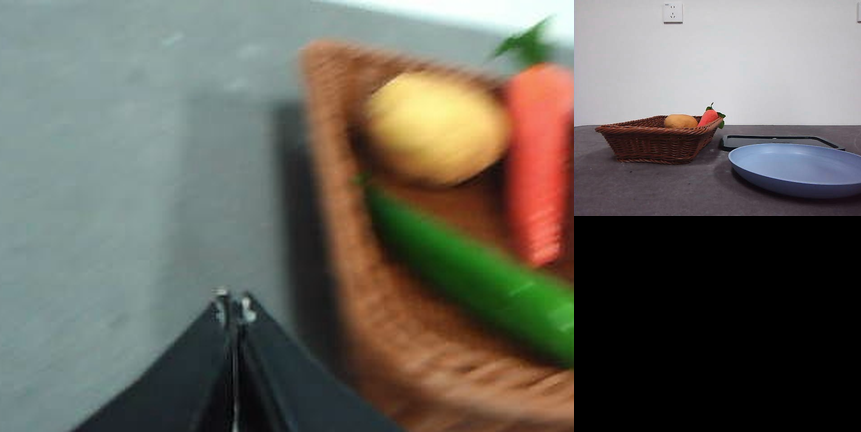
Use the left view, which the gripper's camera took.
- the yellow-brown potato at 438,127 width across: 8.9 cm
- the yellow-brown potato at 438,127 z distance from camera: 39.6 cm
- camera proximity the pepper at 497,284 vs the red-orange carrot at 540,158: The pepper
